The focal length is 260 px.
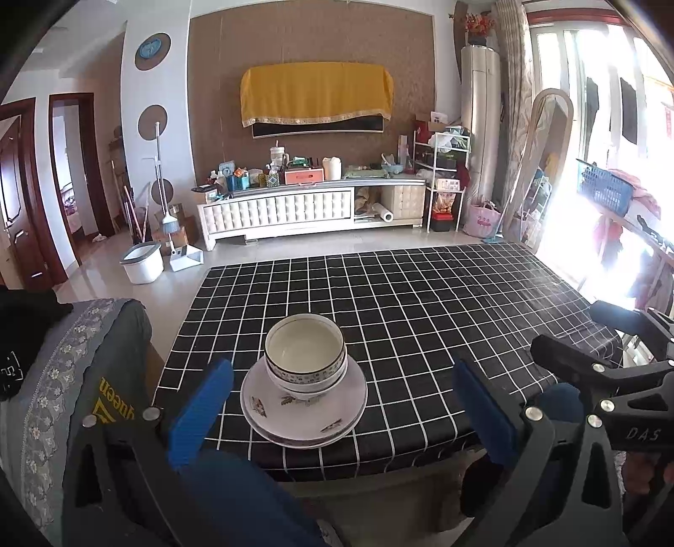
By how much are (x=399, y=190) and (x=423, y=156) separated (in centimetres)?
39.5

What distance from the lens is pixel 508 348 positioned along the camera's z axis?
0.401 meters

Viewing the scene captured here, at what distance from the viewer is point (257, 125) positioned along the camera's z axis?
64.24 inches

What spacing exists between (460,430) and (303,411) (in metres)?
0.217

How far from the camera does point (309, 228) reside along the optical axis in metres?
1.872

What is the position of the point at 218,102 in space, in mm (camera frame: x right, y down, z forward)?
(-973, -1428, 1509)

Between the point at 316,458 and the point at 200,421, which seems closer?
the point at 200,421

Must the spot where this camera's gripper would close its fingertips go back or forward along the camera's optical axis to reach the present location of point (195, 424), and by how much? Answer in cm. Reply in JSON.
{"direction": "back", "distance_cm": 6.1}

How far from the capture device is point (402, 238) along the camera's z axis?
1909 mm

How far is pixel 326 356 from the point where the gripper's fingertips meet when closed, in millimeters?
171

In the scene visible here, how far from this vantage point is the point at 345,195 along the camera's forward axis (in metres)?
1.796

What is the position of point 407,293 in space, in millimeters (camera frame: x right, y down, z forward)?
(148, 26, 559)

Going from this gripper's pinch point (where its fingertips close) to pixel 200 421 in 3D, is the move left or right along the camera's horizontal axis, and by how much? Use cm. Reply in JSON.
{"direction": "left", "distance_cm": 5.1}

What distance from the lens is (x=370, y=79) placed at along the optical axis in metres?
1.555

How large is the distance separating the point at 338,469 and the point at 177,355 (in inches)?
13.56

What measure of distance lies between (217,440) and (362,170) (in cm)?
187.2

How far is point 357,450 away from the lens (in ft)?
0.892

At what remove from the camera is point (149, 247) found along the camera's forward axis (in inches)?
56.33

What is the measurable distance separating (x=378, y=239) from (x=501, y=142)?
1.470m

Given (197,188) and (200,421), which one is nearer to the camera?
(200,421)

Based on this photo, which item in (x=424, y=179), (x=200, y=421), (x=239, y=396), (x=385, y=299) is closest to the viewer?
(x=200, y=421)

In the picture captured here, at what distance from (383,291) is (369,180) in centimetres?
141.8

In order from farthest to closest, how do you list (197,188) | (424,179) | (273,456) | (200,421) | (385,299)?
(424,179)
(197,188)
(385,299)
(273,456)
(200,421)

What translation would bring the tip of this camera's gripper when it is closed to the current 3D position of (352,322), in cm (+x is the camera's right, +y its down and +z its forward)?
(2.2, 4.2, 35.1)

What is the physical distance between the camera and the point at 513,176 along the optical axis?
173.9 centimetres

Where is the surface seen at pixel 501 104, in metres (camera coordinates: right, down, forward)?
(1.394, -1.548, 1.504)

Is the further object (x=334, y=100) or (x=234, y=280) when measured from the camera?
(x=334, y=100)
